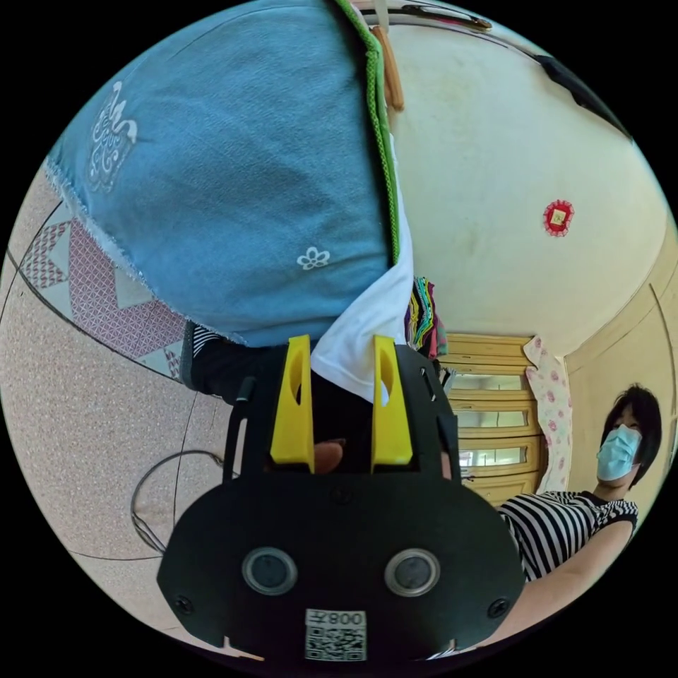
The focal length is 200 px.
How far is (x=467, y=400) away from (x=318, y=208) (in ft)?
8.55

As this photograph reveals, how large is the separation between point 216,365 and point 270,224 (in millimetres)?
522

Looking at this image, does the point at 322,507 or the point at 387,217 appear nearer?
the point at 322,507

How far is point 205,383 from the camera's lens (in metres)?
0.56

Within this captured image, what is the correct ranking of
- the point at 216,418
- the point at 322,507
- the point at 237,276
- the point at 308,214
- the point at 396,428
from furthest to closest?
the point at 216,418 > the point at 237,276 > the point at 308,214 > the point at 396,428 > the point at 322,507

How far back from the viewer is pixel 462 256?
1.47 metres

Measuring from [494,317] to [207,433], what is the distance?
2916mm

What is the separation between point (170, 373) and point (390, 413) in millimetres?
872

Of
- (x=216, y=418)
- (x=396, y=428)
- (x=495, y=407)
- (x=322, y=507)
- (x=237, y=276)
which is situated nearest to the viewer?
(x=322, y=507)

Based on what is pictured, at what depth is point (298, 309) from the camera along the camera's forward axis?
25.9 cm

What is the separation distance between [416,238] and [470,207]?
530 mm

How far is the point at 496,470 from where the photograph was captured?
157.2 centimetres

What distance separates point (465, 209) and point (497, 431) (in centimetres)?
235.5

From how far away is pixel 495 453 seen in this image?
1702 mm

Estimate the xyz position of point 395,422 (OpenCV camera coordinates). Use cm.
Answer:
(2.2, 3.0, 7.3)

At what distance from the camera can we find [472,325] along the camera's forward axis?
227.3 centimetres

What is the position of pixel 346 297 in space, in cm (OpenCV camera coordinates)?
(0.8, -6.3, 25.7)

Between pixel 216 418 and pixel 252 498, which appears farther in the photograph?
pixel 216 418

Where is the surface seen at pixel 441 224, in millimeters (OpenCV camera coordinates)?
(794, -960, 1280)

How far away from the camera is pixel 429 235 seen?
1.40 meters

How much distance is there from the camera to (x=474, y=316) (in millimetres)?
2100

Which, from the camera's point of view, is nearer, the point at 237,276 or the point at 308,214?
the point at 308,214

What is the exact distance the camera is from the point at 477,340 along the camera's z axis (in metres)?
2.32
